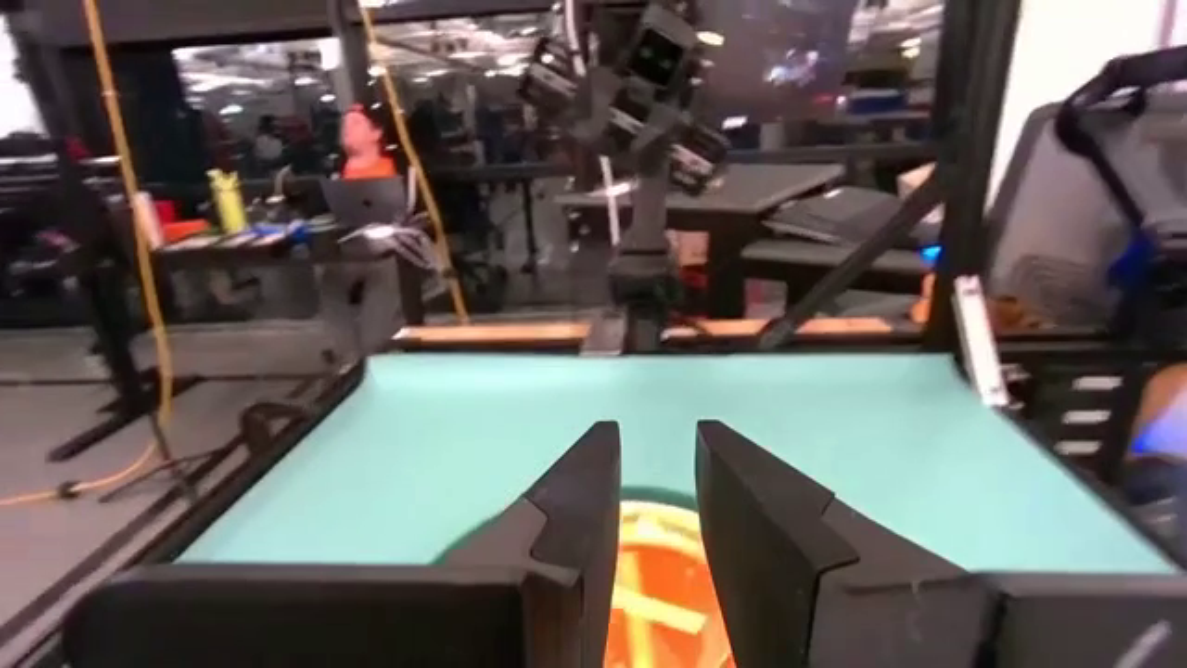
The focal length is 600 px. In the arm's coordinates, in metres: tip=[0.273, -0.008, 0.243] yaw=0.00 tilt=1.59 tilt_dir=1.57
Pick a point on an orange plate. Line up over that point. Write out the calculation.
Orange plate: at (653, 585)
Spot straight below the gripper: below the image
Offset right in the image ≈ 0.018 m
Offset up in the image ≈ 0.214 m
Image right, in the arm's axes = (cos(yaw), sin(yaw)) = (cos(0.00), sin(0.00)) = (1.000, 0.000)
Image up, in the arm's axes = (-sin(yaw), cos(yaw)) = (0.000, 1.000)
Move = offset right × image right + offset up × image up = 0.018 × (1.000, 0.000) + 0.214 × (0.000, 1.000) = (0.018, 0.214) m
Goal = tip + move = (0.273, -0.008) + (0.018, 0.214) = (0.291, 0.206) m
Distance to move = √(0.018² + 0.214²) = 0.215 m
Lined up to begin with (within 0.02 m)? 0.215 ≥ 0.02, so no
